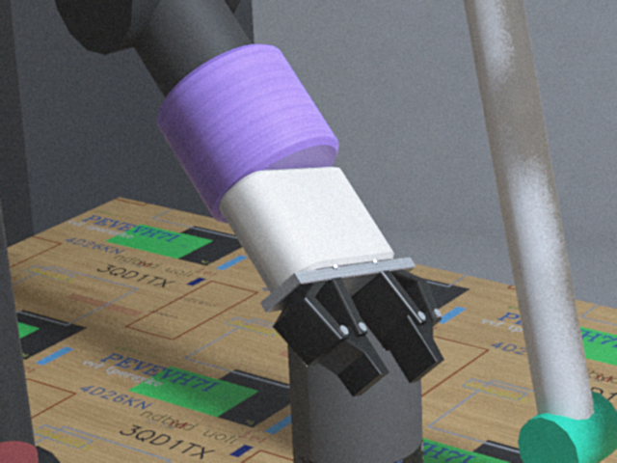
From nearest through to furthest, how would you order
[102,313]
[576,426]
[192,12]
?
[192,12], [576,426], [102,313]

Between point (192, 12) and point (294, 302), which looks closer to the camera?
point (294, 302)

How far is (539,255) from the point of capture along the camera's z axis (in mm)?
1311

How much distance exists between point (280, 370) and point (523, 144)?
0.523 metres

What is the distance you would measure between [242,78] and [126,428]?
81.0cm

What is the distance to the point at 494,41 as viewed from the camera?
127.8 centimetres

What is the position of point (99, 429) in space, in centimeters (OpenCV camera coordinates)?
(-18.1, 17.2, 165.5)

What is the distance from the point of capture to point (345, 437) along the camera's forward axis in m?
1.235

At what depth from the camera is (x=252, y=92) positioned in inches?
35.00

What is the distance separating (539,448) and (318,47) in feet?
9.830

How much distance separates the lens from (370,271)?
2.935 feet

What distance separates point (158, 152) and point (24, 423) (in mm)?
1306

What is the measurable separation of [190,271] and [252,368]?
0.838ft

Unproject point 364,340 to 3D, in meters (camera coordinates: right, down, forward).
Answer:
(0.025, 0.049, 0.859)

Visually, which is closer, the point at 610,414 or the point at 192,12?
the point at 192,12

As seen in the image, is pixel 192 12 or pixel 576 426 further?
pixel 576 426

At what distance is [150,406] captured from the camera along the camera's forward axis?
5.554 feet

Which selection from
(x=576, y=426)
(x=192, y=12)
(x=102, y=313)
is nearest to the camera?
(x=192, y=12)

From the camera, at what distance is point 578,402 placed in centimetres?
133.7

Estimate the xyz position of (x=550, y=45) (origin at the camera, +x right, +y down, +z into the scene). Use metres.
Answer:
(0.523, -0.400, 4.105)

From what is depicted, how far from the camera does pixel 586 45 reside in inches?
160.61

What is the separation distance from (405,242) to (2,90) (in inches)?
84.57

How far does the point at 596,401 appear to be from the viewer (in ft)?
4.460
